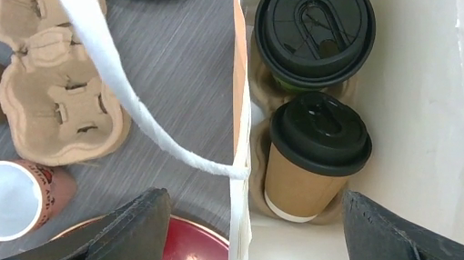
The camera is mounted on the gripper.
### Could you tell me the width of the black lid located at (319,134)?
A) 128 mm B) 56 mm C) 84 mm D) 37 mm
C

